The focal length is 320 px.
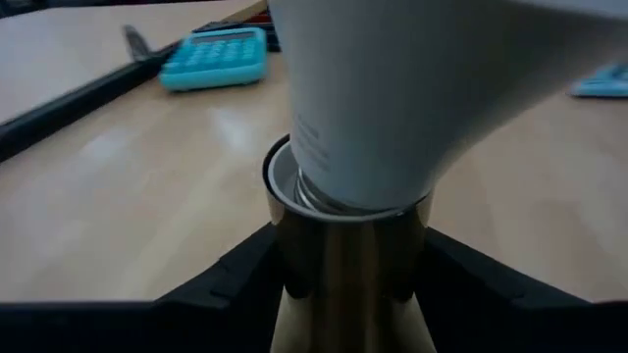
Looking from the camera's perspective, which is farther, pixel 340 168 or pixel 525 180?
pixel 525 180

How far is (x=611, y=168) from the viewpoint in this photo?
0.18 metres

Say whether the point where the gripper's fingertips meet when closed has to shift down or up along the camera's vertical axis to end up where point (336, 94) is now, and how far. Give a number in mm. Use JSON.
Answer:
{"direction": "up", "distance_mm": 33}

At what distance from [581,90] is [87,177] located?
0.38 metres

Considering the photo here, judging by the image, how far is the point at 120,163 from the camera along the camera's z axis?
227 millimetres

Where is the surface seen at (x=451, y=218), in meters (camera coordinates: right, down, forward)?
(0.068, 0.020, 0.159)

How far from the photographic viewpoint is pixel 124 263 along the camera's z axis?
0.15m

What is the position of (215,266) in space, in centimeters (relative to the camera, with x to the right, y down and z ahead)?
(-2.3, 2.0, 7.1)

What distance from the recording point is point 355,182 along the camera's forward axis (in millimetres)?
63

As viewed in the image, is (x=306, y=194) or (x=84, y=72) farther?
(x=84, y=72)

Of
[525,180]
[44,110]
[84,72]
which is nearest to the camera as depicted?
[525,180]

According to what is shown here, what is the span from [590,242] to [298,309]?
0.449 ft

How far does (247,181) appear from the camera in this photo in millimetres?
196

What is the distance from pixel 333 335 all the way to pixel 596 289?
0.356 ft

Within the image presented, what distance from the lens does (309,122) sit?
0.203ft

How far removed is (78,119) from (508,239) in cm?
35.7

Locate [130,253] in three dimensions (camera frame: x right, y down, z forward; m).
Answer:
(-0.092, 0.037, 0.155)

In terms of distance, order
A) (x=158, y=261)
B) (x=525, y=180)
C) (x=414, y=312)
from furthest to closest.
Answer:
1. (x=525, y=180)
2. (x=158, y=261)
3. (x=414, y=312)

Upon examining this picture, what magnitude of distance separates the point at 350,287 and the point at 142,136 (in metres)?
0.24

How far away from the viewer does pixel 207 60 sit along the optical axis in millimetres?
326

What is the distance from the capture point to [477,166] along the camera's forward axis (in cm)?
19.3

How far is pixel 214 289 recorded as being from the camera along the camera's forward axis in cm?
6.1

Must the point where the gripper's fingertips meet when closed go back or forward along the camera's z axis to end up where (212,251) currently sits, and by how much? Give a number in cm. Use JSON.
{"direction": "forward", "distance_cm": 4.3}

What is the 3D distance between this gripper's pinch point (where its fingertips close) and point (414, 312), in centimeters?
4.1

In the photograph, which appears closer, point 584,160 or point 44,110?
point 584,160

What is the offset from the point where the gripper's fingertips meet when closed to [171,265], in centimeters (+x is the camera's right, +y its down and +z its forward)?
(-7.8, 2.1, 3.8)

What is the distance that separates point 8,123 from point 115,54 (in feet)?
0.85
